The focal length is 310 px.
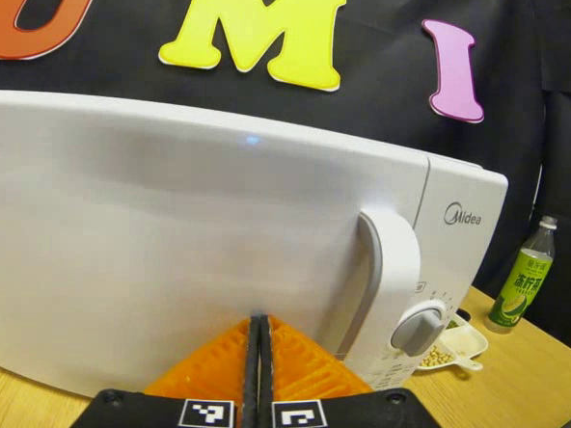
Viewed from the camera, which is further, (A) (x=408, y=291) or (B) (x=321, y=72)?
(B) (x=321, y=72)

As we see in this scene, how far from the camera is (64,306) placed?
121 mm

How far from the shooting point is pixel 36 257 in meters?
0.110

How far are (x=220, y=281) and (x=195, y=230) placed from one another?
0.098 ft

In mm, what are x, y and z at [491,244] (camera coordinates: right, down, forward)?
(576, 110, 722)

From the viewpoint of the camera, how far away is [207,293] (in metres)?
0.134

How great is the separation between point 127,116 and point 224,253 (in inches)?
2.93

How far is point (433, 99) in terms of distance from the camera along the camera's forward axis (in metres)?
0.581

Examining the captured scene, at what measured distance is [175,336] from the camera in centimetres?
13.9

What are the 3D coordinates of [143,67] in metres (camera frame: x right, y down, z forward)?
(-0.247, -0.286, 0.439)

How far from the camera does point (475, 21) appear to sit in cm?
56.6

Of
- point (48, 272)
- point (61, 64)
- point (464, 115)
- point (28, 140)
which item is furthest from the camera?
point (464, 115)

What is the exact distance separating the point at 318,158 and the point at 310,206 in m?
0.023

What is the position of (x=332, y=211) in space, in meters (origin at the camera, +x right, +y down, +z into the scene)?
(0.020, -0.001, 0.133)

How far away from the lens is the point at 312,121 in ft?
1.772

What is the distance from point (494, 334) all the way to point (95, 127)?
0.527 m

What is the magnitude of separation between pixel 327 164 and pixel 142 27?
0.531m

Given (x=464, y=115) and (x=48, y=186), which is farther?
(x=464, y=115)

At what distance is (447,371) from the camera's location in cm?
27.5

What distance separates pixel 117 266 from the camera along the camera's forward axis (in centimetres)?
12.0

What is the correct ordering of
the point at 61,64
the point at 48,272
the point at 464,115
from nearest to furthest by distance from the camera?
the point at 48,272
the point at 61,64
the point at 464,115

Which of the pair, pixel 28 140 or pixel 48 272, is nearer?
pixel 28 140

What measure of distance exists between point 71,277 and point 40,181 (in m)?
0.052
